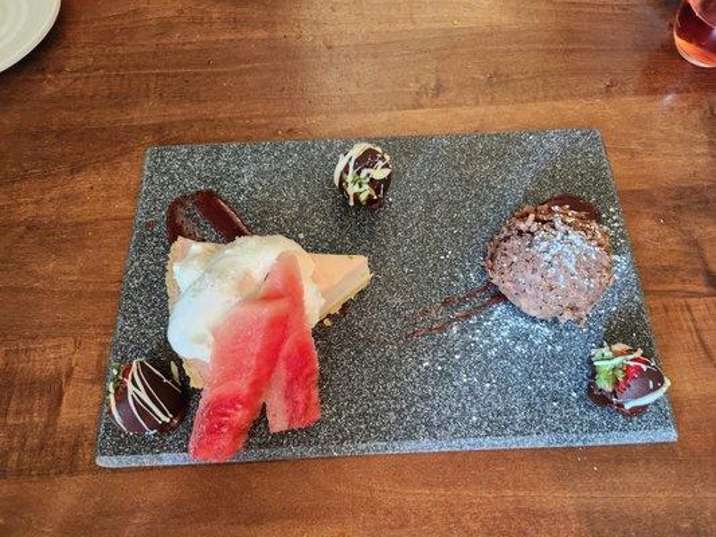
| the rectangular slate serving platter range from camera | 62.7cm |
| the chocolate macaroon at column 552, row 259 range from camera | 58.5cm |
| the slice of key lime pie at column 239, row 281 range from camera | 57.4cm |
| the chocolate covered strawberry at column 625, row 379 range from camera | 56.9cm |
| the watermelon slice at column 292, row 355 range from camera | 57.6cm |
